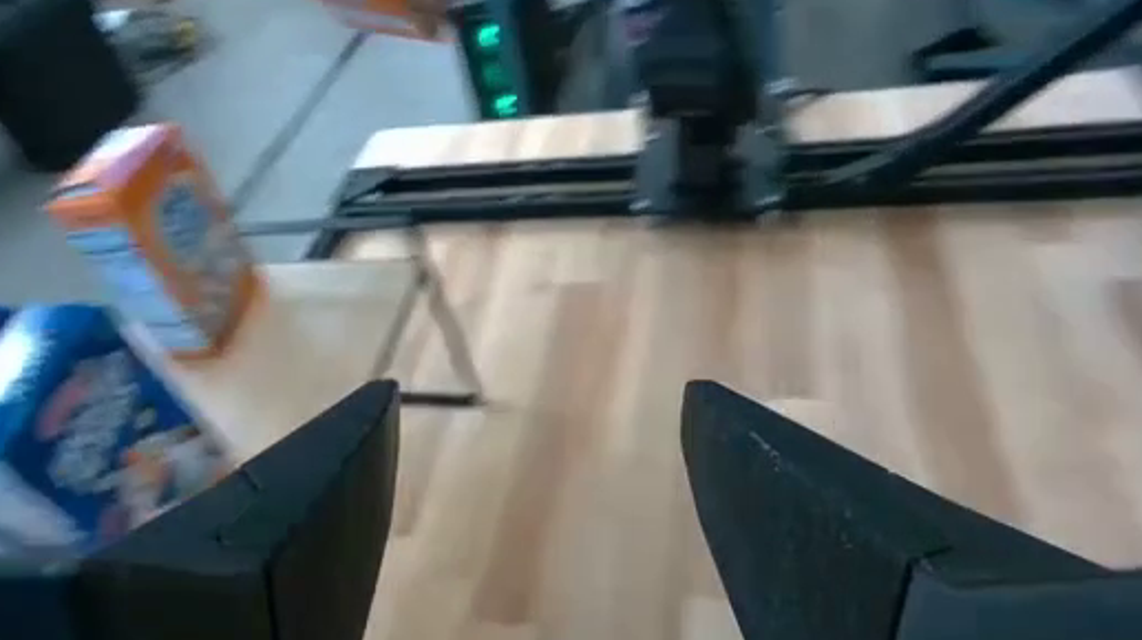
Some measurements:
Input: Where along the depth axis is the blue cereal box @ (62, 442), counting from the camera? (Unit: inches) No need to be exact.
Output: 10 in
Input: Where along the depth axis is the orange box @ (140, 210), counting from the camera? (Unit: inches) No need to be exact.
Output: 14 in
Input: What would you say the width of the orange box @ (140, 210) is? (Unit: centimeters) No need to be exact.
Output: 8 cm
